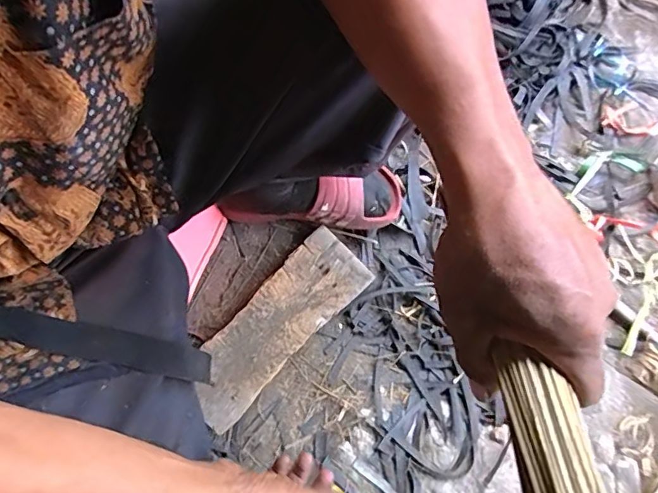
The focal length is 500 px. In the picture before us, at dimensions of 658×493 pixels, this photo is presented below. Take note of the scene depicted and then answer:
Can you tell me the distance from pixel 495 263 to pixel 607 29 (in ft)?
2.943

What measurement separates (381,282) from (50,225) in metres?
0.484

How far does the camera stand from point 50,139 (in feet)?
0.977

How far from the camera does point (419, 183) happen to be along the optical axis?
799 millimetres

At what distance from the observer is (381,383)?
2.423 ft

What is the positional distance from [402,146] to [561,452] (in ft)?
2.207

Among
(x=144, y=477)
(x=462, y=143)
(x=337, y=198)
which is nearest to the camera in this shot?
(x=462, y=143)

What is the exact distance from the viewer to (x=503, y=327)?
0.259 meters

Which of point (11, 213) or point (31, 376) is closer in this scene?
point (11, 213)

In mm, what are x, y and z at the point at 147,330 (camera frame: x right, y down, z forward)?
(-179, 83, 493)

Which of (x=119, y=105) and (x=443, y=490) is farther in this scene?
(x=443, y=490)

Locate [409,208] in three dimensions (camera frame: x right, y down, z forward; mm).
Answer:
(126, -59, 781)

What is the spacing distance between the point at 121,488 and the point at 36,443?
0.227 ft

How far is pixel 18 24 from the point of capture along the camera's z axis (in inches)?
9.47

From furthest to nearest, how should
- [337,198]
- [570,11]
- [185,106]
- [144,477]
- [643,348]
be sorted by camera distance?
1. [570,11]
2. [643,348]
3. [337,198]
4. [185,106]
5. [144,477]

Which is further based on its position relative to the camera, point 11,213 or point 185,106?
point 185,106

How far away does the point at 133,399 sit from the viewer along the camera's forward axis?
479 mm

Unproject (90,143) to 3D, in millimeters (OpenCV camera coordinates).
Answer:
(-152, -66, 318)

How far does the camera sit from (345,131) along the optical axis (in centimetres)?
41.2

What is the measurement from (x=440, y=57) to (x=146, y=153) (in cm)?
28.3

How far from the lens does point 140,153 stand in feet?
1.423

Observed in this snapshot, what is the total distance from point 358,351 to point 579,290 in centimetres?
52.3

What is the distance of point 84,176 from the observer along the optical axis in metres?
0.339
